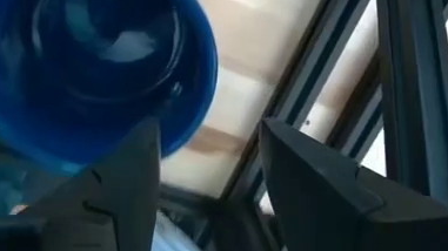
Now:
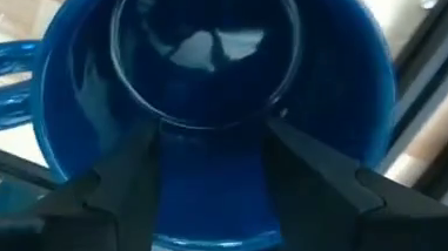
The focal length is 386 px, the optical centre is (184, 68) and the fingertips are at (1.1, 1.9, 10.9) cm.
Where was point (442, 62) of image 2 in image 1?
[331, 33]
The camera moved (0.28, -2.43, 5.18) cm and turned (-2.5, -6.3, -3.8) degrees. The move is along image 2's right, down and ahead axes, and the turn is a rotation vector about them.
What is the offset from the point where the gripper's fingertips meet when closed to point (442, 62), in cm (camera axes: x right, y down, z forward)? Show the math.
Same point in image 1: (331, 33)
Lens distortion: small
Without the rotation = (331, 33) rotated by (2.5, 6.3, 3.8) degrees = (385, 26)
Disparity in x = 385 - 442 = -57 px
Pixels from centre = 385 - 184 = 201 px
Depth = (focal length · move right - pixels from centre · move ahead) / disparity = (386 · 0.28 - 201 · 5.18) / (-57) = (108.08 - 1041.18) / (-57) = -933.1 / (-57) = 16.4 cm
Right of the camera = (x - centre x) · depth / focal length = (442 - 184) · 16.4 / 386 = 11.0 cm
Down from the camera = (y - centre y) · depth / focal length = (62 - 68) · 16.4 / 386 = -0.3 cm
From the fingertips = (right, down, depth) - fingertips = (11.0, -0.3, 16.4) - (1.1, 1.9, 10.9) = (9.9, -2.2, 5.5) cm
If I closed now, would that point be between the fingertips? no
